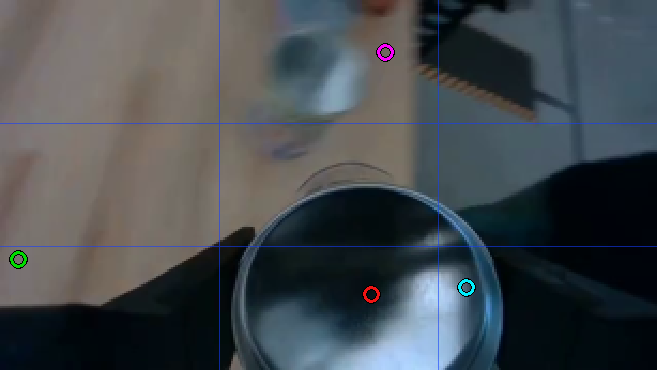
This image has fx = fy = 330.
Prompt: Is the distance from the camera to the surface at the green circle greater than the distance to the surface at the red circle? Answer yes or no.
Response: yes

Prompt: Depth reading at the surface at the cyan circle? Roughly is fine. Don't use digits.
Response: nine centimetres

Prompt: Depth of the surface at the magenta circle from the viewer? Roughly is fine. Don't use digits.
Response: thirty-nine centimetres

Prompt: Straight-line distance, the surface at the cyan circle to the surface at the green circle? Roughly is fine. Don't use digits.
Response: forty-three centimetres

